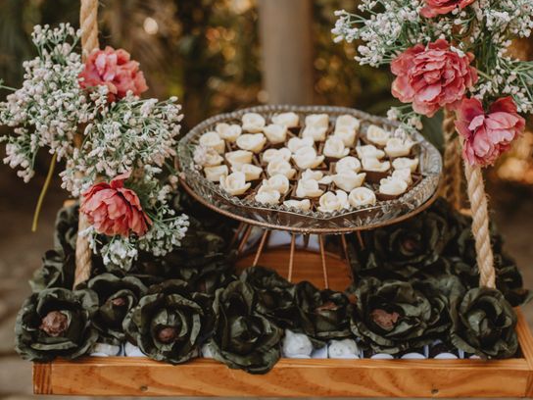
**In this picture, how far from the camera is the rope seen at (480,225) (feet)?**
approx. 3.9 feet

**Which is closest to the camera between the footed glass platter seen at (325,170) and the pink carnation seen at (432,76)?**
the pink carnation

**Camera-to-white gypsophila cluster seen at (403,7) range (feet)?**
approx. 3.9 feet

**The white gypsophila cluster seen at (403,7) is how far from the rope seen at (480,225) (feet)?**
approx. 0.8 feet

